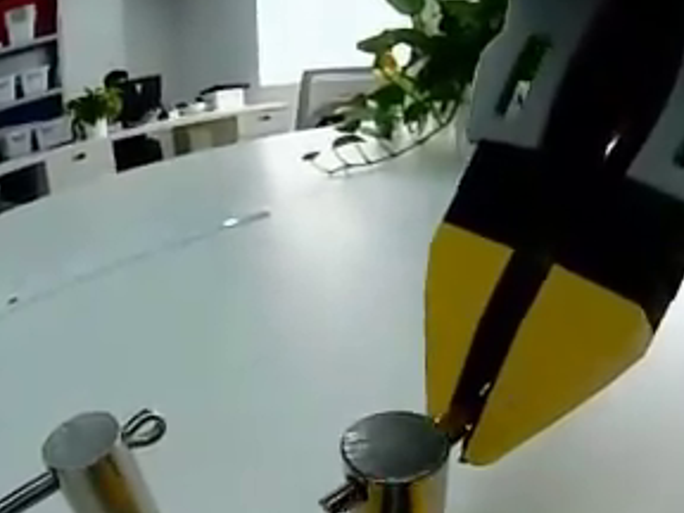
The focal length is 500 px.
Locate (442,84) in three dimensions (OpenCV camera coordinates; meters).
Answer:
(0.133, -0.244, 0.665)

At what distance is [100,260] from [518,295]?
406 millimetres

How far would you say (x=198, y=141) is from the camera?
3.52 m

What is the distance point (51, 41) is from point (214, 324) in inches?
213.00

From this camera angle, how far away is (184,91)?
5.31 meters

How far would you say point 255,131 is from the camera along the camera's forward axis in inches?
127.62

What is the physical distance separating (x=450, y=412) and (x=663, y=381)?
0.526 feet

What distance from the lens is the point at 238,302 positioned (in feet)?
1.00

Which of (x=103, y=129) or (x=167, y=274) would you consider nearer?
(x=167, y=274)

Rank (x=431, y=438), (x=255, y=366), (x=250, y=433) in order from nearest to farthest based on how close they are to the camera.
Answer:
1. (x=431, y=438)
2. (x=250, y=433)
3. (x=255, y=366)

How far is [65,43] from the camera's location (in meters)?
4.32

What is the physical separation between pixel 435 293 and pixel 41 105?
5.41 m

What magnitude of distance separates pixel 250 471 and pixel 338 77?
2.10m

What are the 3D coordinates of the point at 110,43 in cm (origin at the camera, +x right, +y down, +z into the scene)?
(-244.5, -236.8, 463.2)

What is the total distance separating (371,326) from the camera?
0.27m

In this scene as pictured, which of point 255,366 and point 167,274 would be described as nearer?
point 255,366

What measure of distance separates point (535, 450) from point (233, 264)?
26.3 cm

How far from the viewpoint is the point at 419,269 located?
1.107ft

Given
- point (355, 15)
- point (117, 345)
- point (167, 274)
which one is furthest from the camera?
point (355, 15)

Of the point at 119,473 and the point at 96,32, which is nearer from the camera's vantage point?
the point at 119,473

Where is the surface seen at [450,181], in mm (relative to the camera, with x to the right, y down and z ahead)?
(130, -94, 605)

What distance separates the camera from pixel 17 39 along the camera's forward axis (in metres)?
3.94

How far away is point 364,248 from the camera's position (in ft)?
1.25
